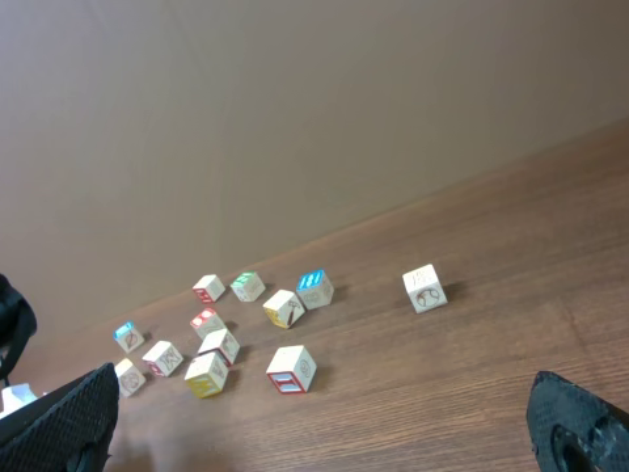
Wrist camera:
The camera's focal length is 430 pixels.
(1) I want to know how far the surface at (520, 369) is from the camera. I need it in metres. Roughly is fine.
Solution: Maybe 0.29 metres.
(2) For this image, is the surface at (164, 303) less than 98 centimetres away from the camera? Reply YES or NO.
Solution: YES
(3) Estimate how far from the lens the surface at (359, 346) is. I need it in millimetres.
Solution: About 395 millimetres.
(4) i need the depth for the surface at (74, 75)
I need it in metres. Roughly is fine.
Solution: Somewhere near 0.60 metres.
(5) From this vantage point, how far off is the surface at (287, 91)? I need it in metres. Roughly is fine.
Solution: Estimated at 0.57 metres.
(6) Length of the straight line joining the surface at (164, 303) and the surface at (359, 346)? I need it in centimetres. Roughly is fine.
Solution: ~44 centimetres
